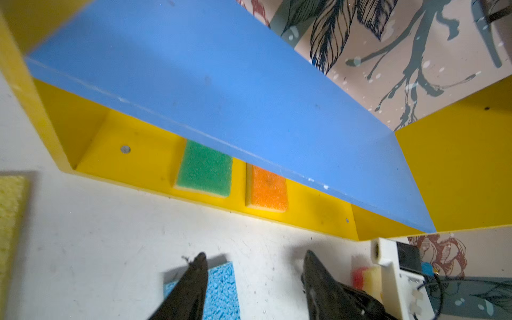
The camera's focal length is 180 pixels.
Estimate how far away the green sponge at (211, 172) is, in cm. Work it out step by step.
Physical size ≈ 6.7 cm
Endpoints: (181, 163), (231, 178)
Size in the image = √((231 - 181)² + (178 - 163)²) = 52 px
Depth = focal length × physical size / size in the image = 180 × 6.7 / 52 = 23.2 cm
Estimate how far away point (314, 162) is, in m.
0.18
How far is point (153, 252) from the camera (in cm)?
19.6
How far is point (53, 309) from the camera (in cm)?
14.6
